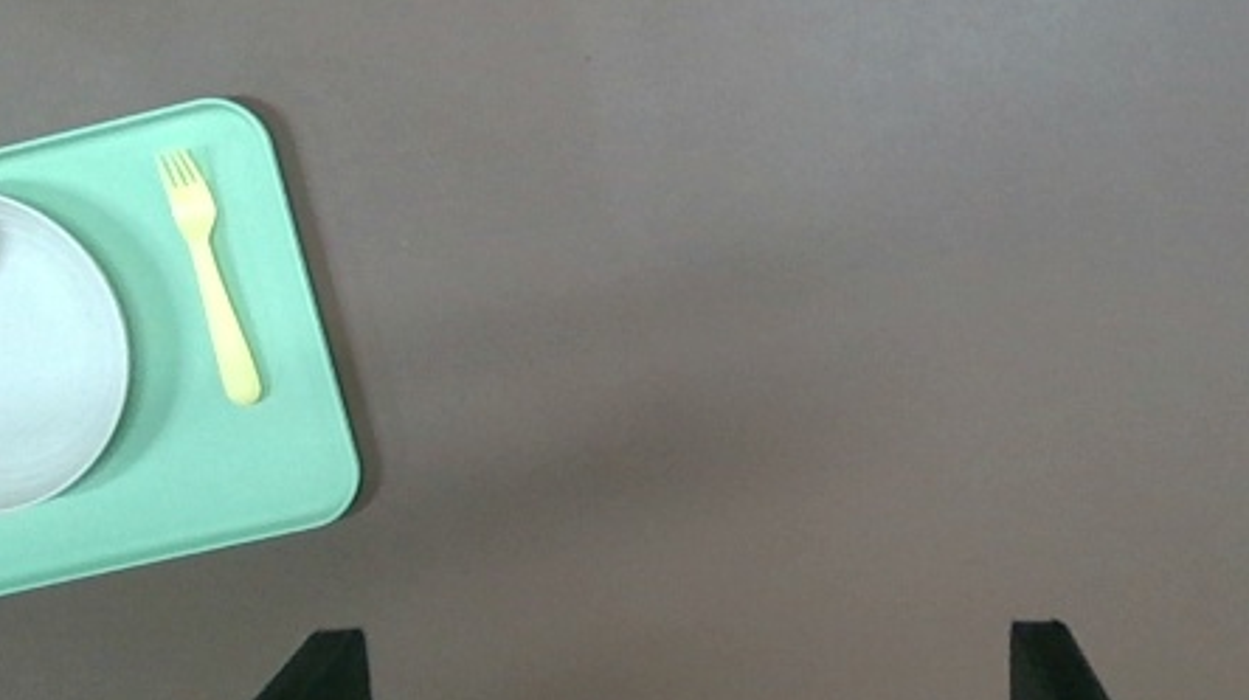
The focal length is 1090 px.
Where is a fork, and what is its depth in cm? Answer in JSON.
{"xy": [189, 198], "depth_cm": 64.5}
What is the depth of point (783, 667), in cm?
66.9
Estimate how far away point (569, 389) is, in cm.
65.5
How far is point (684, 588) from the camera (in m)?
0.666
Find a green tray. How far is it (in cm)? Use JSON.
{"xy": [198, 476], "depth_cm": 66.5}
